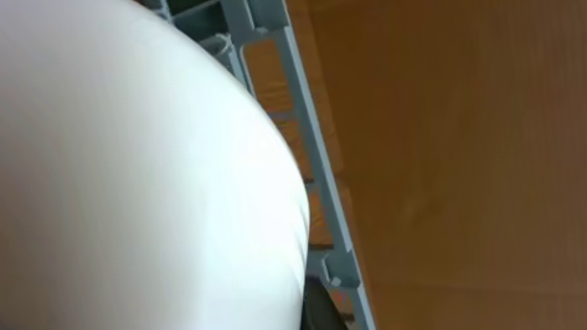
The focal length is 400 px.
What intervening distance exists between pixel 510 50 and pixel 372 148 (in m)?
0.189

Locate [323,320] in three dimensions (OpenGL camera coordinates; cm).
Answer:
(0.5, -2.7, -7.1)

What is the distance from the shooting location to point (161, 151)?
2.59 inches

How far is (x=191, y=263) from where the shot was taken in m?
0.064

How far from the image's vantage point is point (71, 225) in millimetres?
58

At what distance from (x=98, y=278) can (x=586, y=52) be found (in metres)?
0.481

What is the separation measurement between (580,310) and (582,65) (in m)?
0.278

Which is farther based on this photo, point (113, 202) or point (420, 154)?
point (420, 154)

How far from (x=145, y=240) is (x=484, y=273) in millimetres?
530

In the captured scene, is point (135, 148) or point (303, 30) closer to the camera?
point (135, 148)

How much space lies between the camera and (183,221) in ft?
0.212

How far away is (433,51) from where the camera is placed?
0.458 metres

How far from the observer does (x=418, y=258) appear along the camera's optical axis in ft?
1.775

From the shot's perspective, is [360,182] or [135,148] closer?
[135,148]

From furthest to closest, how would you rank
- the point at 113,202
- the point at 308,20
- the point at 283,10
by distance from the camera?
the point at 308,20, the point at 283,10, the point at 113,202

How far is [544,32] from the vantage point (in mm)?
407

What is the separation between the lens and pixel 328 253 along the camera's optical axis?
28.5 cm

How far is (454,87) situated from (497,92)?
0.143 feet

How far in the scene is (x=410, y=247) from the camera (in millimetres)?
542

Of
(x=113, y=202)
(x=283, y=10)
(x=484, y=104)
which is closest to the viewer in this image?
(x=113, y=202)

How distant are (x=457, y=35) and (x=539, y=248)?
0.261 metres

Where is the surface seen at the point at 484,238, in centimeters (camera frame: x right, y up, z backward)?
(23.1, -8.9, -49.5)

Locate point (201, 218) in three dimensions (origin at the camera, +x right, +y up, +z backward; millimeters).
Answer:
(-15, -9, -66)
